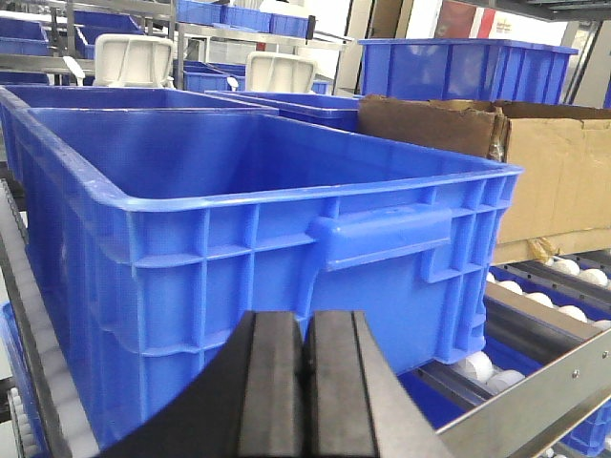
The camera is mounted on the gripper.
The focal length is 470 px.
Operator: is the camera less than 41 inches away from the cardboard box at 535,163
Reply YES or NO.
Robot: YES
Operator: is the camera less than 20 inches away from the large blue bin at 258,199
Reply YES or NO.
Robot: YES
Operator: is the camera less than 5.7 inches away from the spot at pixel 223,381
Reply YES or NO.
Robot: YES
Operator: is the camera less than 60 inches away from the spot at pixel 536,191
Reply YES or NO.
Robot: YES
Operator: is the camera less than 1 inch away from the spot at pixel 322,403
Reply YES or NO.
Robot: NO
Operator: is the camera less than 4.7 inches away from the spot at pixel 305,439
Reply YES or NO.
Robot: YES
